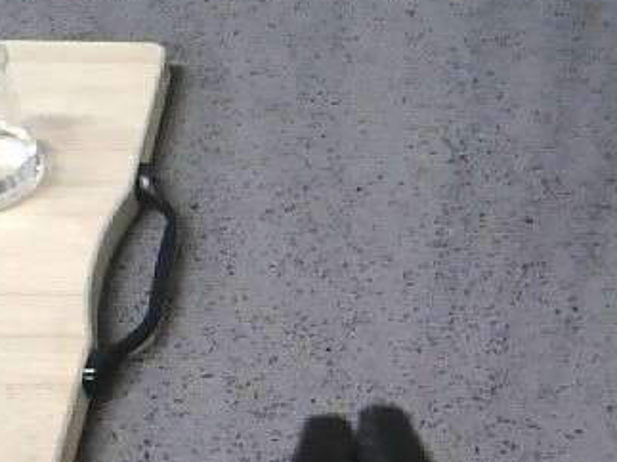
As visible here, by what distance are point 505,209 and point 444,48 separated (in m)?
0.116

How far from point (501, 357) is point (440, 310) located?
3.2 cm

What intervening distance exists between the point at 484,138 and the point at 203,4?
0.593 ft

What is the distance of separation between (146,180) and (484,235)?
0.148 meters

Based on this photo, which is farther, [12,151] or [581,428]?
[12,151]

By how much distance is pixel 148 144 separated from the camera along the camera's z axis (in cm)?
43.1

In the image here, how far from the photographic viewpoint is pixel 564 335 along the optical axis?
1.186 feet

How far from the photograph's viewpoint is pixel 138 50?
1.523 ft

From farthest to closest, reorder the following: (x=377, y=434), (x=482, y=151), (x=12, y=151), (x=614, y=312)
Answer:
(x=482, y=151) > (x=12, y=151) > (x=614, y=312) > (x=377, y=434)

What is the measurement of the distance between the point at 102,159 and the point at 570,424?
0.739ft

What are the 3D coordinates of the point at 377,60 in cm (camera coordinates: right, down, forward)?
(3.5, -8.8, 47.9)

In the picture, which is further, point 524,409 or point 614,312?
point 614,312

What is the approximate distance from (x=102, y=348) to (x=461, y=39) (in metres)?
0.252

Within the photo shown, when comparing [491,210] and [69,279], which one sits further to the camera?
[491,210]

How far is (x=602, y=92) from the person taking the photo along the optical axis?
454 mm

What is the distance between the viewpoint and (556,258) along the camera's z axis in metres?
0.387

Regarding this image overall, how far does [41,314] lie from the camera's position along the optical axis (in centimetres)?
36.0

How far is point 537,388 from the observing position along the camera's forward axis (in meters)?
0.346

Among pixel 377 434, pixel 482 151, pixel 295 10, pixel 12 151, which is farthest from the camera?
pixel 295 10

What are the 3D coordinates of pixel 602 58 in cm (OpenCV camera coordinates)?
(15.1, -8.9, 47.2)

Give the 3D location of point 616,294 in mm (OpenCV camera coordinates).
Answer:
(124, 26, 373)

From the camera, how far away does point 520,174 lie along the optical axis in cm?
42.0

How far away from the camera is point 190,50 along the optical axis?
1.616ft
